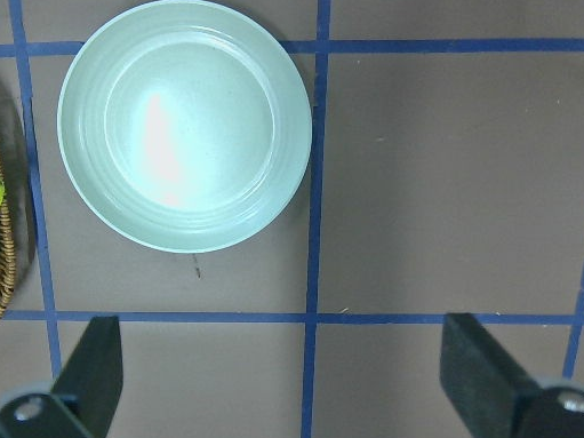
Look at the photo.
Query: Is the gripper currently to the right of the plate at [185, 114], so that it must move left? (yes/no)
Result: Yes.
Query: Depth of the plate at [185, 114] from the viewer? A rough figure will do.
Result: About 43 centimetres.
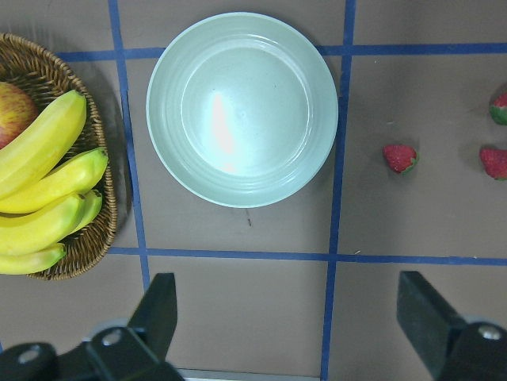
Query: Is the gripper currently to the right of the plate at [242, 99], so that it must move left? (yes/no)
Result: Yes.
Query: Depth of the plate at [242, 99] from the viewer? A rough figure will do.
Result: About 39 centimetres.
